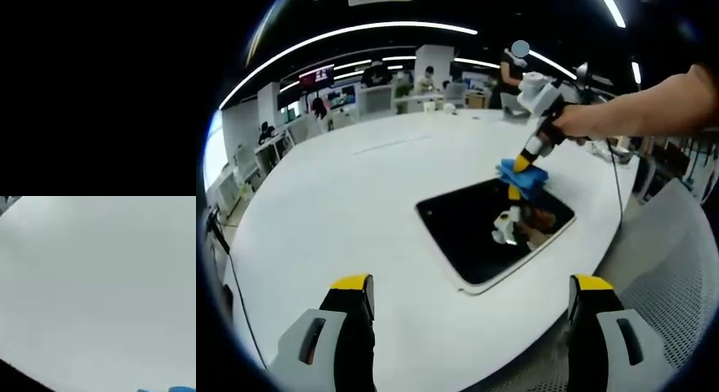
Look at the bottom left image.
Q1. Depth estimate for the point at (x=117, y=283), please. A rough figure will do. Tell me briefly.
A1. From the viewpoint of this photo, the point at (x=117, y=283) is 21cm away.

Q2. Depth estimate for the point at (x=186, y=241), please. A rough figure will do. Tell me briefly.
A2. From the viewpoint of this photo, the point at (x=186, y=241) is 22cm away.

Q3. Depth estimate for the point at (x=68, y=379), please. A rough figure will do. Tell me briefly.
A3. From the viewpoint of this photo, the point at (x=68, y=379) is 17cm away.

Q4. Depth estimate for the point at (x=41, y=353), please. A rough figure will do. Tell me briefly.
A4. From the viewpoint of this photo, the point at (x=41, y=353) is 20cm away.

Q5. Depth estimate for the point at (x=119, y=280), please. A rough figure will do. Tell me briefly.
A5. From the viewpoint of this photo, the point at (x=119, y=280) is 21cm away.

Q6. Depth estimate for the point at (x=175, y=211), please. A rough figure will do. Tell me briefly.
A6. From the viewpoint of this photo, the point at (x=175, y=211) is 26cm away.

